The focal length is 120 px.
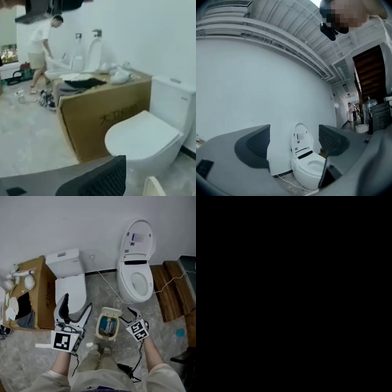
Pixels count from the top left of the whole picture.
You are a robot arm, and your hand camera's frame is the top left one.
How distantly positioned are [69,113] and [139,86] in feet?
1.718

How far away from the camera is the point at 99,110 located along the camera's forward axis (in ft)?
2.890

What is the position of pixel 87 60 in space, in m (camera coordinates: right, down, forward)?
(-0.161, -0.515, 1.823)

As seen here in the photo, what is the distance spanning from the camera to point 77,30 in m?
2.988

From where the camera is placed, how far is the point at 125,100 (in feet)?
3.066

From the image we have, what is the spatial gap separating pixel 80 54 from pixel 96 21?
0.842 m

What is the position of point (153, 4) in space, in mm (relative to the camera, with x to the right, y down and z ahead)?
(401, -839, 884)

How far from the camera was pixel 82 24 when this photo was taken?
264.6 centimetres

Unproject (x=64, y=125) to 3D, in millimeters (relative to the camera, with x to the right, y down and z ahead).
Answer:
(-219, 173, 868)

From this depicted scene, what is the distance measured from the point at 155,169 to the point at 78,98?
646 mm

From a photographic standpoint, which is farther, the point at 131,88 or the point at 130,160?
the point at 131,88

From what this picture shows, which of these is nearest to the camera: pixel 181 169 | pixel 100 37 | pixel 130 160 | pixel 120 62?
pixel 130 160

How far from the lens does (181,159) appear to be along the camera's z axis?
85.2 centimetres

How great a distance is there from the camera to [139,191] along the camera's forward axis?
0.742 m

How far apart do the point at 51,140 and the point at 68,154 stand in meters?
0.286

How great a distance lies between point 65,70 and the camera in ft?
8.336

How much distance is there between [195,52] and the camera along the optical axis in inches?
24.73

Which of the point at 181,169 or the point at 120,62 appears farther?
the point at 120,62

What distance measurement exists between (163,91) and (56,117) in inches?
55.66

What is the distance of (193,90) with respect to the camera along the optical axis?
546mm

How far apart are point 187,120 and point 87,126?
659 millimetres

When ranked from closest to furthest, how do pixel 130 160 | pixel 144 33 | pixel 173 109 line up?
1. pixel 130 160
2. pixel 173 109
3. pixel 144 33

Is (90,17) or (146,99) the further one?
(90,17)
